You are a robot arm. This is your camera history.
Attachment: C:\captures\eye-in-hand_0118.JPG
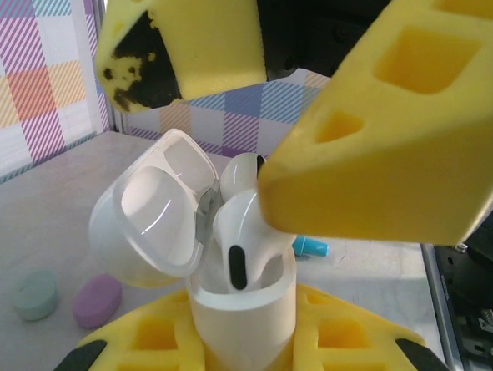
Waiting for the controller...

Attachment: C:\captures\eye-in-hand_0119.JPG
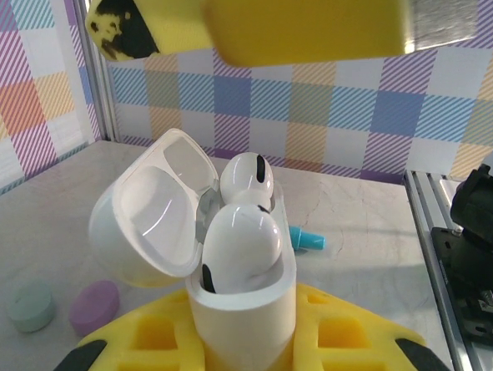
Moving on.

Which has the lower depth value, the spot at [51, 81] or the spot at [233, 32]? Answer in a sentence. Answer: The spot at [233, 32] is closest.
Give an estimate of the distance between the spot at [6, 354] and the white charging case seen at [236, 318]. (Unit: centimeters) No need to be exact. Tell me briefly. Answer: 39 centimetres
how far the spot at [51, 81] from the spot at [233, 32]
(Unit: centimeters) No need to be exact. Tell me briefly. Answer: Roughly 78 centimetres.
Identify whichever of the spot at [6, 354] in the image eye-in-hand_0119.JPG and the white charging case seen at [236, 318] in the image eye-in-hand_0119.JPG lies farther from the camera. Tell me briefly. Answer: the spot at [6, 354] in the image eye-in-hand_0119.JPG
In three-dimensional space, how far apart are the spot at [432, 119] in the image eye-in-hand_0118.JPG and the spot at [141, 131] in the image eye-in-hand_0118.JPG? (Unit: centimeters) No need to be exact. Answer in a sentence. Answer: I get 90 centimetres.
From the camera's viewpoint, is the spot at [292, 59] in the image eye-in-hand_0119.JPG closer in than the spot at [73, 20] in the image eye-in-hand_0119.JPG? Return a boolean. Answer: True
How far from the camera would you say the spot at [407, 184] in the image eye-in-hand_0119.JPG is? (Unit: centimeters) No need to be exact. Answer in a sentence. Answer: The spot at [407, 184] in the image eye-in-hand_0119.JPG sits about 67 centimetres away.
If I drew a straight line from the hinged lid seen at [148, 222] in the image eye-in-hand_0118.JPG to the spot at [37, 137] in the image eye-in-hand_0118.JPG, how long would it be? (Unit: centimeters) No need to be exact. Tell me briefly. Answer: approx 73 centimetres
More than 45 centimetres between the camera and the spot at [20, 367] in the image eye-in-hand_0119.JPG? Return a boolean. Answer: False
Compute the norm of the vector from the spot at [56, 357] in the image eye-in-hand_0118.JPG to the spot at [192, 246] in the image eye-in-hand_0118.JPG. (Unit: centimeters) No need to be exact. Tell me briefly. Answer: Roughly 35 centimetres.
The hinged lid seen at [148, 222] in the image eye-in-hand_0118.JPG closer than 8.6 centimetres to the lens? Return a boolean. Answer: True
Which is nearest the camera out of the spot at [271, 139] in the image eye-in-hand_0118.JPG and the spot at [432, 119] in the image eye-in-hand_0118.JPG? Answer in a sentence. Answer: The spot at [432, 119] in the image eye-in-hand_0118.JPG is nearer the lens.
